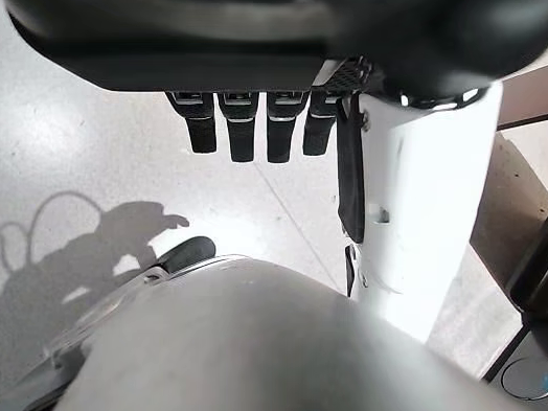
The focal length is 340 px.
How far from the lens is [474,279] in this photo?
97.0cm

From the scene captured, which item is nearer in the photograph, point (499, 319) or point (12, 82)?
point (12, 82)

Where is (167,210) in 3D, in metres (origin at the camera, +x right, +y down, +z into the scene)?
(-0.220, 0.010, 0.696)

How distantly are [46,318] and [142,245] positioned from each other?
7.98 inches

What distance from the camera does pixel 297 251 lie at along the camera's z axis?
77.5 cm

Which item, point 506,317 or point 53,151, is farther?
point 506,317

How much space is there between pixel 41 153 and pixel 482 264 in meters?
1.130

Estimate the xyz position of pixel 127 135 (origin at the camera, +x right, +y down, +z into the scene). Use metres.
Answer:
(-0.305, -0.145, 0.685)

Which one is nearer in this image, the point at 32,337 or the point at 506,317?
the point at 32,337

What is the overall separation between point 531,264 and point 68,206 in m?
1.182

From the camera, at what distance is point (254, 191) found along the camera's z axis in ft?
2.494

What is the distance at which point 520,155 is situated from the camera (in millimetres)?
1230

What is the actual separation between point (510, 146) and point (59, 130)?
138.1 cm

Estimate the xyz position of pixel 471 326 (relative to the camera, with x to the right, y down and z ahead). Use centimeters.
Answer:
(51.7, 31.7, 93.6)

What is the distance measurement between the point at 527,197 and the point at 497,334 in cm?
51.5

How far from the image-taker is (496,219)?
1102 mm

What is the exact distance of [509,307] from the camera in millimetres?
1005

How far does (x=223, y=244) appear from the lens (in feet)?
2.377

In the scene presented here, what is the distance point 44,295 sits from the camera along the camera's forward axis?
0.613 m

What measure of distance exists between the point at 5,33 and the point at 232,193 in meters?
0.554

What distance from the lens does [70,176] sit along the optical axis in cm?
64.4
